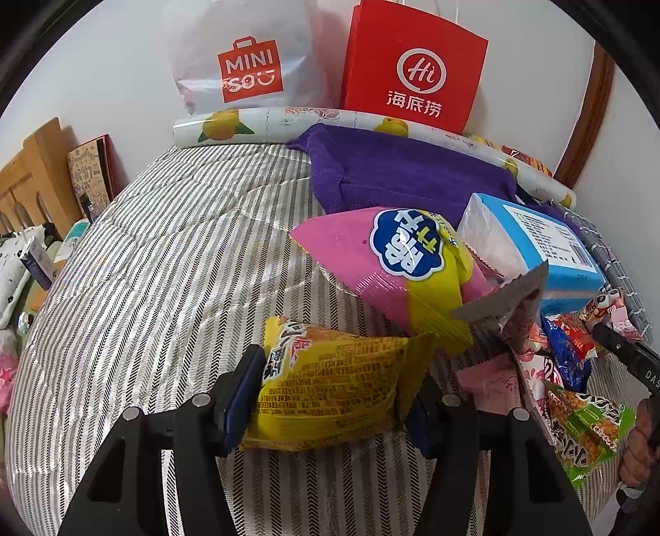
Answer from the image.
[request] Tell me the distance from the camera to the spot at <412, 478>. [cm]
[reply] 8.9 cm.
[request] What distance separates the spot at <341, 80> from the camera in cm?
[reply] 36.0 cm.
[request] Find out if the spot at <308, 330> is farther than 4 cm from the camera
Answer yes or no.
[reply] Yes.
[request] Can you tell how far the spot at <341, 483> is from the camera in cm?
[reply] 8.7 cm.
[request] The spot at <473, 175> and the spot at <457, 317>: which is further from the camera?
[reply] The spot at <473, 175>.
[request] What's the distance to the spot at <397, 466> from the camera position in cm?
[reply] 9.3 cm.
